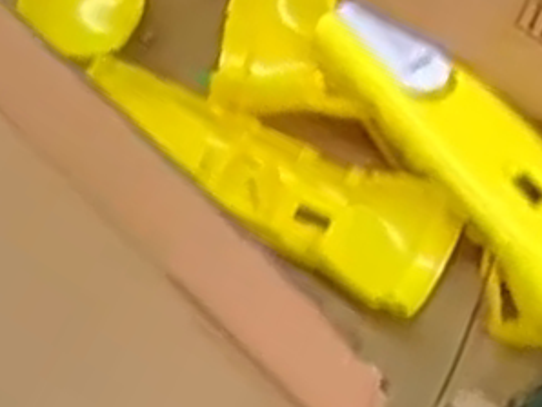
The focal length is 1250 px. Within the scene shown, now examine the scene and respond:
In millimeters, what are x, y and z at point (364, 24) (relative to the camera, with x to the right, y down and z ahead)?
(35, -69, 488)

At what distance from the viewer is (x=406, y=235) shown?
47.7 cm

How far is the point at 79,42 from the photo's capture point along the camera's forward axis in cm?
53.1

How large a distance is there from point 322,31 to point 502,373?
0.483ft

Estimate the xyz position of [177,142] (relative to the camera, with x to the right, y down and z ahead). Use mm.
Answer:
(-38, -25, 507)

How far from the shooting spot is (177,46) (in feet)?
1.79

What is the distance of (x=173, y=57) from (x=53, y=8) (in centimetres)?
5.6

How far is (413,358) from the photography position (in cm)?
46.9

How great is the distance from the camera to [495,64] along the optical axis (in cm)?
46.0

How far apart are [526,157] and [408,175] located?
44 millimetres

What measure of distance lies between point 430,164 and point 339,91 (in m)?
0.05

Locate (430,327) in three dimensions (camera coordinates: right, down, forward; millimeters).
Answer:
(58, 46, 472)

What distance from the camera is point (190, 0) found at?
55.1cm

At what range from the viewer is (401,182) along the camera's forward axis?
1.554ft

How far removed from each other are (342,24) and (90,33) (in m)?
0.11

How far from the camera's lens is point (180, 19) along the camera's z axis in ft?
1.80

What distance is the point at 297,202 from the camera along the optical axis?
0.49 meters
